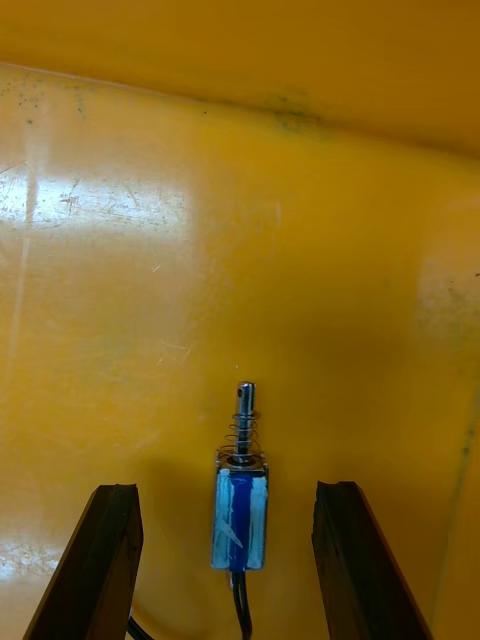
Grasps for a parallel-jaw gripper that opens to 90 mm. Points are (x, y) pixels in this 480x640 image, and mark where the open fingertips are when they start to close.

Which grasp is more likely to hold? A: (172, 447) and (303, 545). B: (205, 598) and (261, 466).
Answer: A

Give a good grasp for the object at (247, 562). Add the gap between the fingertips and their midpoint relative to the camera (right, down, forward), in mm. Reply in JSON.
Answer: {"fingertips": [[176, 491], [296, 492]], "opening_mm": 38, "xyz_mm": [2, 57, 123]}

